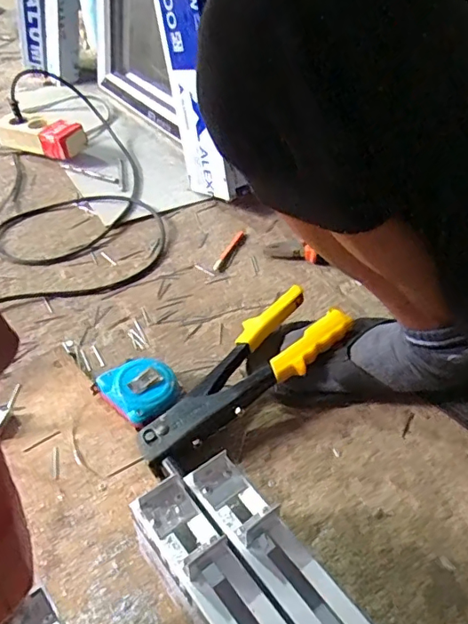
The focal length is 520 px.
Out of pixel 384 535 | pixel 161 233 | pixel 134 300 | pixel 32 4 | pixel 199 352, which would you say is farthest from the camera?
pixel 32 4

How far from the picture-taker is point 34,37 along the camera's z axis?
1.059 meters

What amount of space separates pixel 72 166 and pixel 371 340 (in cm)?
58.0

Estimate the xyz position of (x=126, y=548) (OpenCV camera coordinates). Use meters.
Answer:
(-0.088, 0.195, 0.428)

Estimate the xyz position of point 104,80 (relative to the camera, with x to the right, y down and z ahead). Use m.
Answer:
(-0.262, -0.468, 1.053)

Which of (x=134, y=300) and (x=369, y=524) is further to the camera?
(x=134, y=300)

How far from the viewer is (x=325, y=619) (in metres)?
0.315

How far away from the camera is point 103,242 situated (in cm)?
72.4

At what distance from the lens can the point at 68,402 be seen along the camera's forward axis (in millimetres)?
527

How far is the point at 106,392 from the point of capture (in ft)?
1.689

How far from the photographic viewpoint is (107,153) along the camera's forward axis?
897 millimetres

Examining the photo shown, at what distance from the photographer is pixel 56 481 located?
469 mm

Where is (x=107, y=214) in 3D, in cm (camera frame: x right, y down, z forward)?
(-18.4, -14.2, 75.9)

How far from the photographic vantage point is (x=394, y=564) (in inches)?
16.75

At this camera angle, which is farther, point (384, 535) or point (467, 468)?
point (467, 468)

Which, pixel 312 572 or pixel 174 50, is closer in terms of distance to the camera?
pixel 312 572

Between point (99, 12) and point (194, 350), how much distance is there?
785 mm

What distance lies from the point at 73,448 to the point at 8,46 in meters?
1.062

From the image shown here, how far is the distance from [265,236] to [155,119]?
381 millimetres

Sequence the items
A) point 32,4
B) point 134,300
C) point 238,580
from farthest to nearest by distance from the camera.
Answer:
point 32,4 → point 134,300 → point 238,580

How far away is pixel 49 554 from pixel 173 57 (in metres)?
0.623

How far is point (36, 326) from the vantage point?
24.06 inches

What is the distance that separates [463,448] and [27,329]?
493 mm
